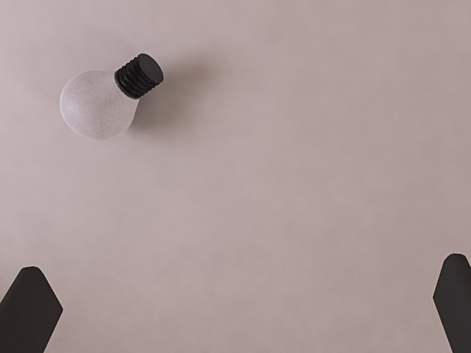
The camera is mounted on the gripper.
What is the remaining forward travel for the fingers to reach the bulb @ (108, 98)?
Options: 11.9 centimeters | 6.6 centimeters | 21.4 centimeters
11.9 centimeters
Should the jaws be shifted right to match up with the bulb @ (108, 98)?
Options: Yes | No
No
